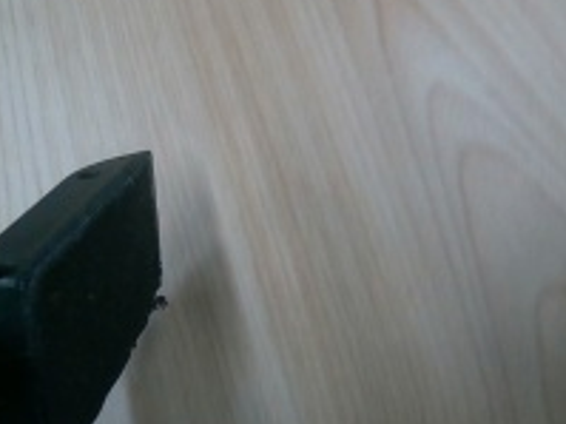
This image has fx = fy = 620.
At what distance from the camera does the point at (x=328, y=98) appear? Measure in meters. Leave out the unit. 0.126
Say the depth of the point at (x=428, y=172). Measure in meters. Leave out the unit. 0.117
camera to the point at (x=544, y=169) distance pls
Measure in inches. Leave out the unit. 4.5
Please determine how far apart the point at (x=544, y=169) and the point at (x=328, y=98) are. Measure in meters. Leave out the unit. 0.045
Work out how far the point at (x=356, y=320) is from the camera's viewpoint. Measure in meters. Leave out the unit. 0.108
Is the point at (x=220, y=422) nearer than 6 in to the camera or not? Yes
